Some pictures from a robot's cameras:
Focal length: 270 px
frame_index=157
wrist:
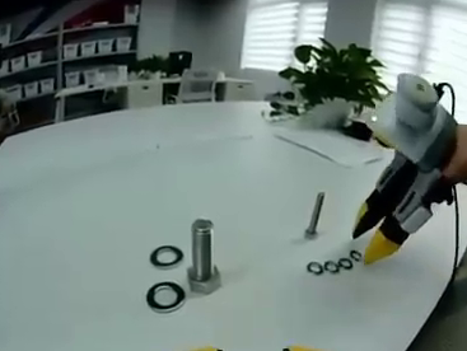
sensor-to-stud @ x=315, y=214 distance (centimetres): 31.7
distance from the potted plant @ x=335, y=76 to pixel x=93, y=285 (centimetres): 97.9
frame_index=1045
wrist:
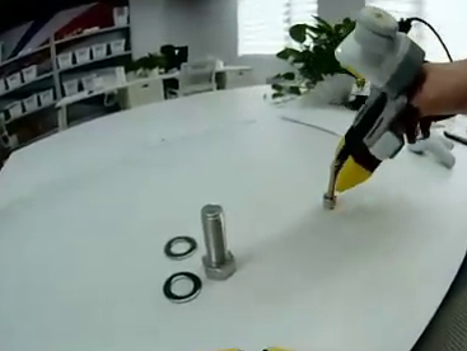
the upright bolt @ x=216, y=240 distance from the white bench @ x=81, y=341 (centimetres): 15.4
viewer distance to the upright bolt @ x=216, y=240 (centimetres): 22.2
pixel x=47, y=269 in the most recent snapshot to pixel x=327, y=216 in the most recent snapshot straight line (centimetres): 35.1
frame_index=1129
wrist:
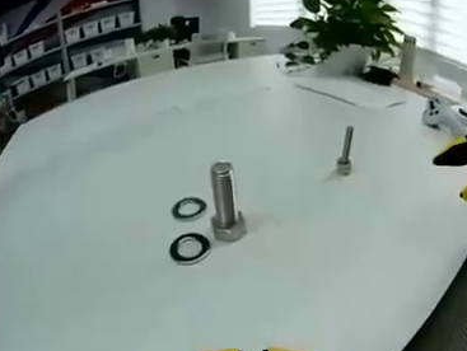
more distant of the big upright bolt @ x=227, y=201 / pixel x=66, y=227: pixel x=66, y=227
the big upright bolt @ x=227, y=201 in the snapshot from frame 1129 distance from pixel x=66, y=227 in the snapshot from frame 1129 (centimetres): 20.3
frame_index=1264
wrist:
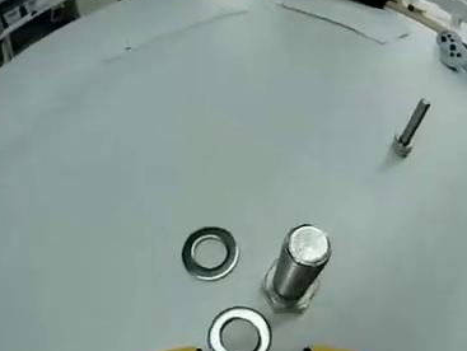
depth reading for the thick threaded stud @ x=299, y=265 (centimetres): 9.4
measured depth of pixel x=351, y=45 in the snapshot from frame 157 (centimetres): 91.4
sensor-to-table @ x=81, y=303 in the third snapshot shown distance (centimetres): 18.5
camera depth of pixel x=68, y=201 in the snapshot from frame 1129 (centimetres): 31.6
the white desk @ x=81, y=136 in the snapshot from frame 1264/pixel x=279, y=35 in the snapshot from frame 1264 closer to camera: white desk @ x=81, y=136 in the snapshot from frame 1264
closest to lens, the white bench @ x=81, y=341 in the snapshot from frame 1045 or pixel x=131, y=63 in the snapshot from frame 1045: white bench @ x=81, y=341 in the snapshot from frame 1045
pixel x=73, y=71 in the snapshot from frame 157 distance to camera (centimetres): 395.0
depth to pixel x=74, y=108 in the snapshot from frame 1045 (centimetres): 392.0
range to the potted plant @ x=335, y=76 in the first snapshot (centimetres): 91.0
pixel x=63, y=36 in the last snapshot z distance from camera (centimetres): 56.5
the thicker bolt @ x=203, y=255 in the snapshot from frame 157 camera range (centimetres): 22.1
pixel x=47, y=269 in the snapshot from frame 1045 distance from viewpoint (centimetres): 25.4
